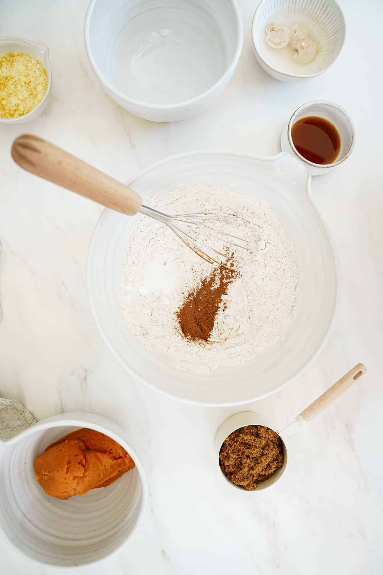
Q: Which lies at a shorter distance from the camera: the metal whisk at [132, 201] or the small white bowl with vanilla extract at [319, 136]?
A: The metal whisk
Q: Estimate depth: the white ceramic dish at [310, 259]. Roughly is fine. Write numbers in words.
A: Fifty-two centimetres
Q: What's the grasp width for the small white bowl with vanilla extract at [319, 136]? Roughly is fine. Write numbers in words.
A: Eight centimetres
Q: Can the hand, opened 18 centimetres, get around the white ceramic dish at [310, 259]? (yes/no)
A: No
